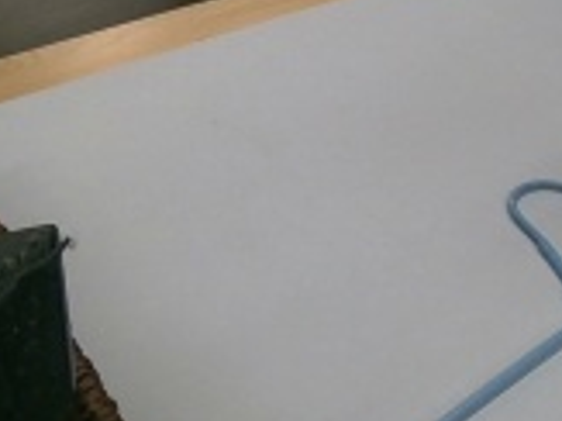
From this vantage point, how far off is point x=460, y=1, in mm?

601

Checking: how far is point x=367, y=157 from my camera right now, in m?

0.430

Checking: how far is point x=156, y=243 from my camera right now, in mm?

374

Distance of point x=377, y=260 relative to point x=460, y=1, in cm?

32.1

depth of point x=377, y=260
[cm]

36.4

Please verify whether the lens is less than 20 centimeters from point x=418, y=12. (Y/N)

N

